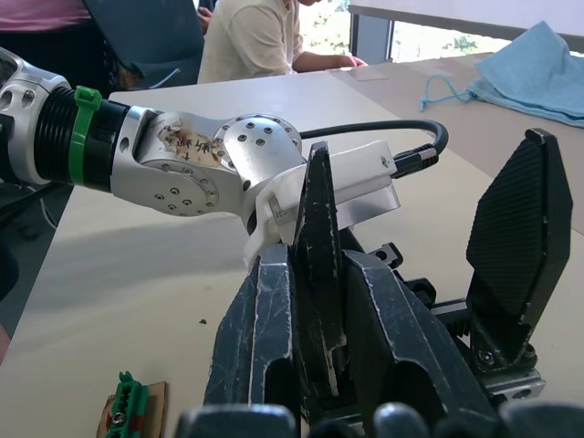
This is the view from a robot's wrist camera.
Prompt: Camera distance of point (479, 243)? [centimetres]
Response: 11.2 centimetres

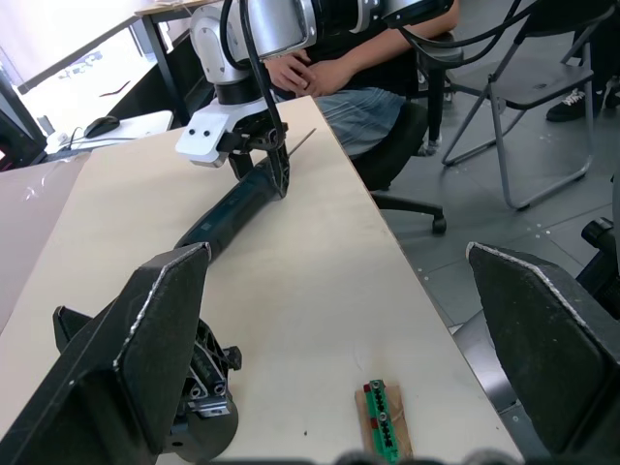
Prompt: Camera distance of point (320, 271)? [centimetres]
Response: 35.0 centimetres

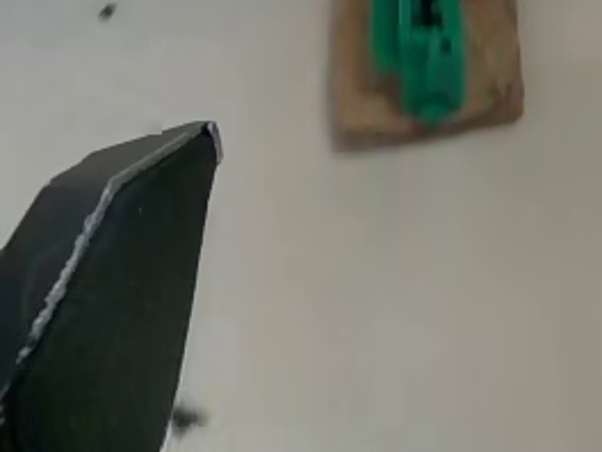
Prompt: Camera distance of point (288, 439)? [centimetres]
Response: 10.6 centimetres

